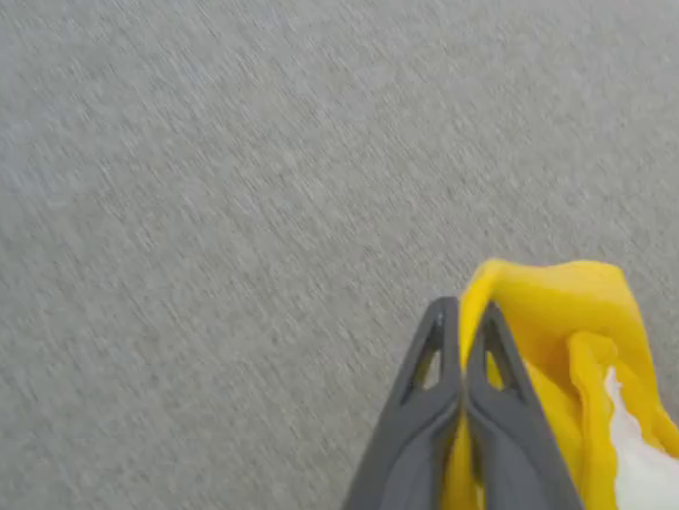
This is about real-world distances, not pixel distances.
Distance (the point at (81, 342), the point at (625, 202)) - 179 millimeters
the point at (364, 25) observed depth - 223 millimeters
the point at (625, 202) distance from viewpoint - 198 millimeters
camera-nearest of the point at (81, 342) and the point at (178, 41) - the point at (81, 342)
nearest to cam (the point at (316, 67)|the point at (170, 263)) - the point at (170, 263)
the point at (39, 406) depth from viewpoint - 167 millimeters
